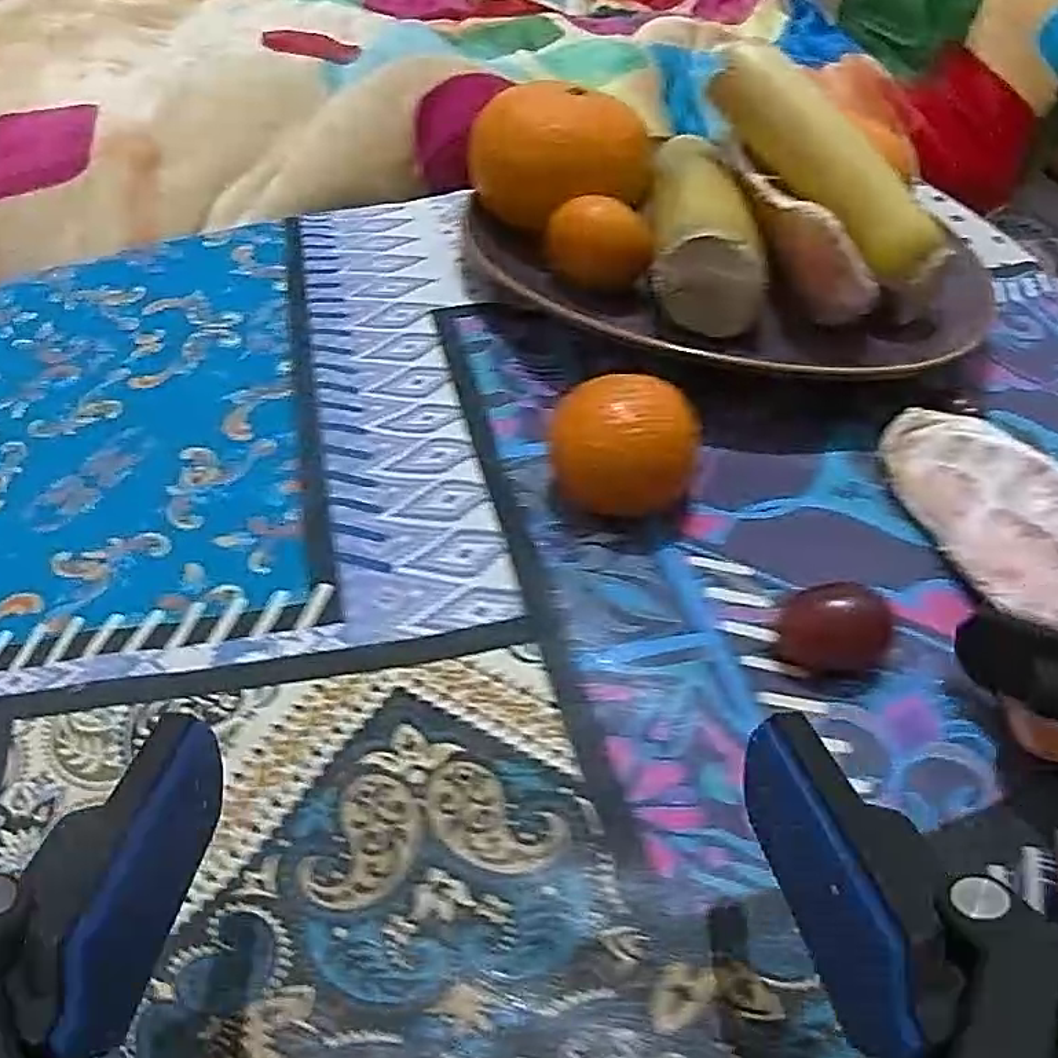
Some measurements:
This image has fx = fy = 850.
Prompt: Depth-wise, the orange located at (x=623, y=434) or the colourful blanket located at (x=88, y=110): which comes first?
Response: the orange

Prompt: Straight-line distance, the colourful blanket located at (x=88, y=110) to the orange located at (x=623, y=434) (inches)? Round it.
Response: 20 inches

Prompt: Report the point-to-point distance between the peeled pomelo wedge located at (x=1014, y=520) and the dark round plate located at (x=784, y=340). [inches] Round it.
Response: 4 inches

Prompt: With the gripper opened to 3 inches, will the orange located at (x=623, y=434) fit between the fingers? True or false?
Response: true

